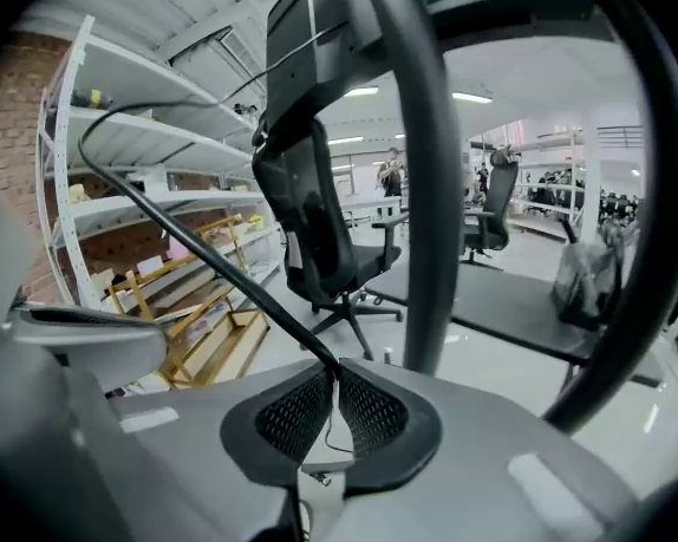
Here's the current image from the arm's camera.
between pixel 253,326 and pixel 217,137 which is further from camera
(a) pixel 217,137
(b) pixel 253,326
a
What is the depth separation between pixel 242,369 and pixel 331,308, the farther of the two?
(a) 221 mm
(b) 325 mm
b
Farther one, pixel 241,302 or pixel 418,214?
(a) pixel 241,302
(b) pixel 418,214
a
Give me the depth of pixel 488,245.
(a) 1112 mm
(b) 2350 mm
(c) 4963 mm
a
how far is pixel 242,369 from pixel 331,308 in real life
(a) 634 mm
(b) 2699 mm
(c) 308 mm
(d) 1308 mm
a
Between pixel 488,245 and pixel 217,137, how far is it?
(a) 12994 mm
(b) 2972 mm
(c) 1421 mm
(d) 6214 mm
b
